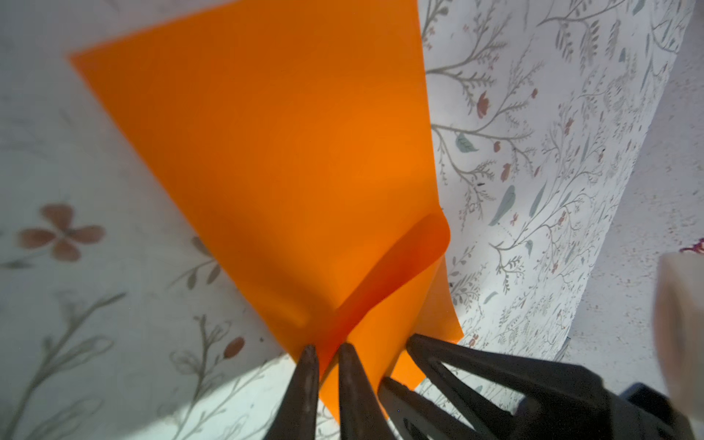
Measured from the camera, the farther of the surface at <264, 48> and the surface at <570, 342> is the surface at <570, 342>.
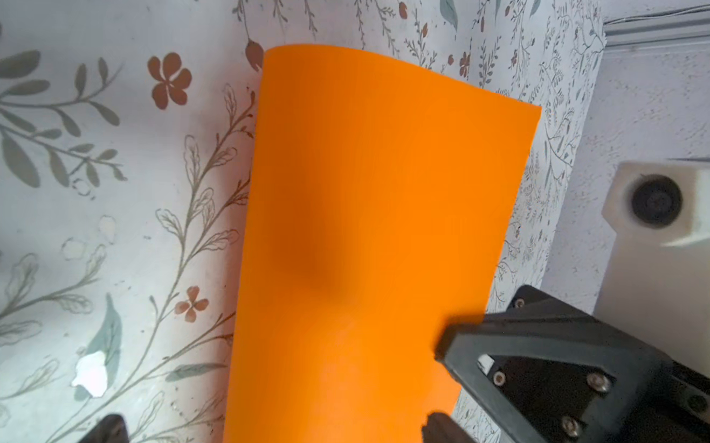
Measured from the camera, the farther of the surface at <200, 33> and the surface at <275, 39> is the surface at <275, 39>.
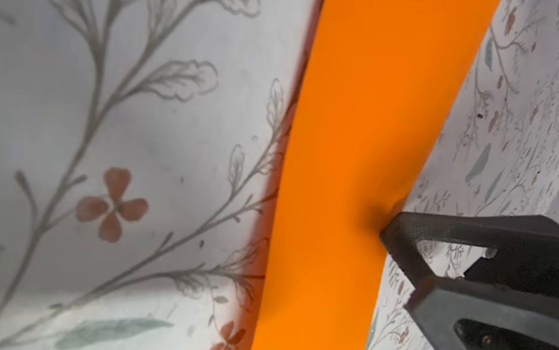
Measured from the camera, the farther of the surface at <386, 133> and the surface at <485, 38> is the surface at <485, 38>.
